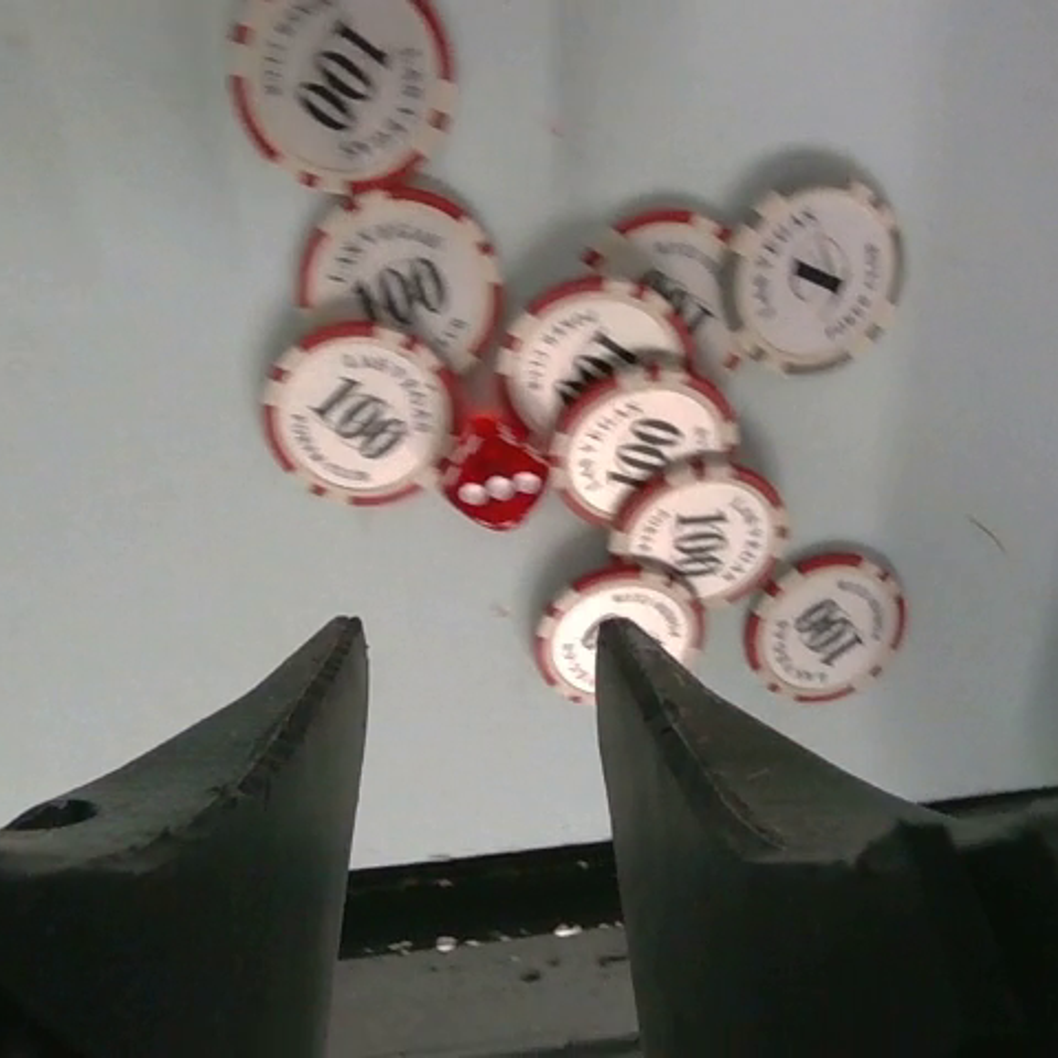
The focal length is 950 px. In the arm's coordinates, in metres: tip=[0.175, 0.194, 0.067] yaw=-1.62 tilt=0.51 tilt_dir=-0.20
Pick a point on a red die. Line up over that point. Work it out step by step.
Red die: at (499, 468)
Spot straight below the gripper: (462, 528)
Offset right in the image ≈ 0.007 m
Offset up in the image ≈ 0.012 m
Image right, in the arm's axes = (cos(yaw), sin(yaw)) = (cos(-1.62), sin(-1.62)) = (-0.049, -0.999)
Image up, in the arm's axes = (-sin(yaw), cos(yaw)) = (0.999, -0.049)
Move = offset right * image right + offset up * image up = 0.007 * (-0.049, -0.999) + 0.012 * (0.999, -0.049) = (0.012, -0.008) m
Goal = tip + move = (0.175, 0.194) + (0.012, -0.008) = (0.187, 0.186) m
Distance to move = sqrt(0.012^2 + (-0.008)^2) = 0.014 m
Lined up already (within 0.02 m)? 0.014 < 0.02, so yes
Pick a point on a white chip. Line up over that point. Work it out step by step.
White chip: at (816, 243)
Spot straight below the gripper: (462, 528)
Offset right in the image ≈ 0.072 m
Offset up in the image ≈ 0.054 m
Image right, in the arm's axes = (cos(yaw), sin(yaw)) = (cos(-1.62), sin(-1.62)) = (-0.049, -0.999)
Image up, in the arm's axes = (-sin(yaw), cos(yaw)) = (0.999, -0.049)
Move = offset right * image right + offset up * image up = 0.072 * (-0.049, -0.999) + 0.054 * (0.999, -0.049) = (0.050, -0.075) m
Goal = tip + move = (0.175, 0.194) + (0.050, -0.075) = (0.225, 0.119) m
Distance to move = sqrt(0.050^2 + (-0.075)^2) = 0.090 m
Lined up already (within 0.02 m)? 0.090 >= 0.02, so no
